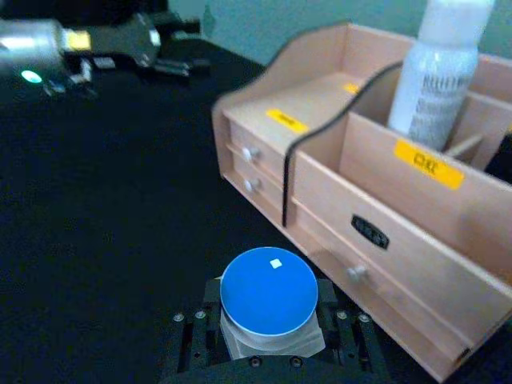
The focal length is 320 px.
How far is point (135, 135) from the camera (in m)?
0.447
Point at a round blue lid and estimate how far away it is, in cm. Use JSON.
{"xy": [270, 290], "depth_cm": 15.0}
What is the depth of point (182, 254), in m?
0.286
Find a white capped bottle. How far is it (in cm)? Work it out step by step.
Pixel: (445, 72)
Endpoints: (407, 54), (472, 77)
Apparent size = sqrt((472 - 407)**2 + (77 - 54)**2) = 69 px
Actual size ~ 4.3 cm
Distance from the camera = focal length * actual size / apparent size = 320 * 4.3 / 69 = 19.9 cm
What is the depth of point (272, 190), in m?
0.306
